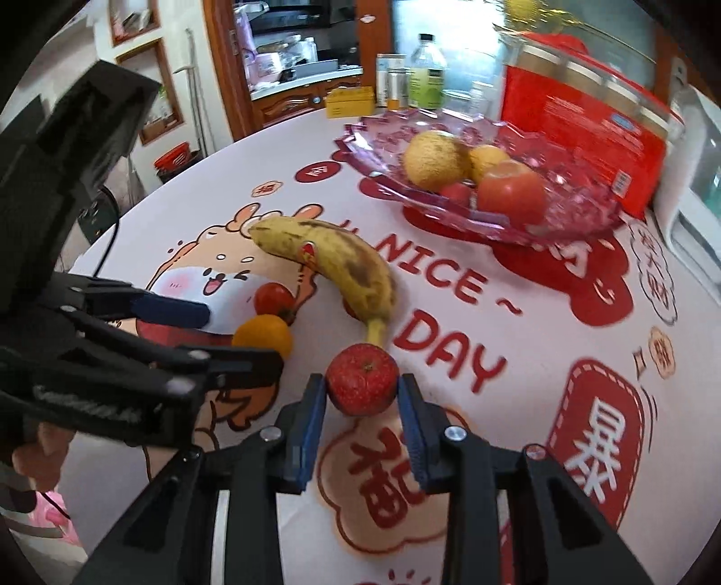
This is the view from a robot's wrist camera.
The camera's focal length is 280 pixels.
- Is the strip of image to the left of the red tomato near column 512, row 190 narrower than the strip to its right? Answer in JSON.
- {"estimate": "no"}
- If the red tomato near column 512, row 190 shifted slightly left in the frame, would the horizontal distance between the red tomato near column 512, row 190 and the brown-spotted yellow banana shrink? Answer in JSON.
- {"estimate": "yes"}
